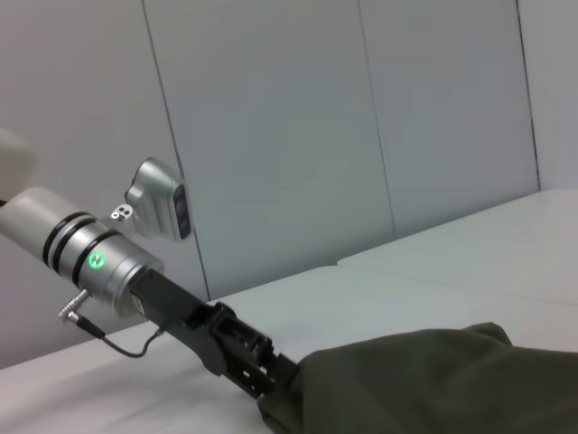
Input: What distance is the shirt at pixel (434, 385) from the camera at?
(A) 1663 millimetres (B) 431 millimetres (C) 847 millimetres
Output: (B) 431 millimetres
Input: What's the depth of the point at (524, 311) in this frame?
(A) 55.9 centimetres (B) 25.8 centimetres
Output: (A) 55.9 centimetres
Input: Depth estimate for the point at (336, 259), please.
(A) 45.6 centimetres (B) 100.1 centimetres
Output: (B) 100.1 centimetres
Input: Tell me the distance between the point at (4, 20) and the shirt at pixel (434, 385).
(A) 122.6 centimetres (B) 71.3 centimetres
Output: (B) 71.3 centimetres
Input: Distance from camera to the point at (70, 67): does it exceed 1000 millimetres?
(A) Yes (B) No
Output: (B) No
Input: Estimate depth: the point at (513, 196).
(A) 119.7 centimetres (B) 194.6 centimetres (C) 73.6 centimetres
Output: (A) 119.7 centimetres
